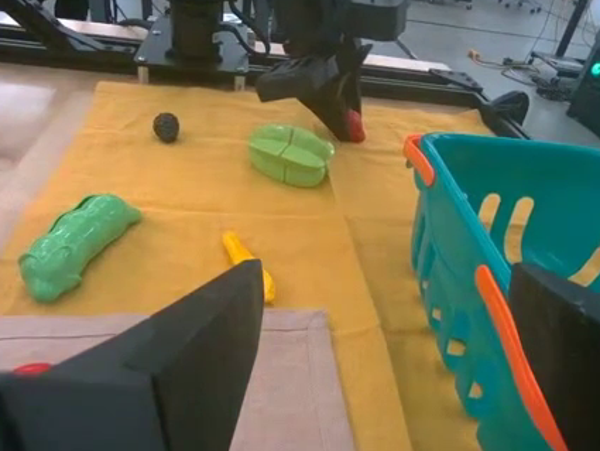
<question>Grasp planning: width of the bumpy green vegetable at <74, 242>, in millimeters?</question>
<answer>29mm</answer>
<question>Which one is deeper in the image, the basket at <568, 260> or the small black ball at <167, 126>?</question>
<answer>the small black ball</answer>
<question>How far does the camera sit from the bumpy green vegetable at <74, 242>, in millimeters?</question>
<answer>260mm</answer>
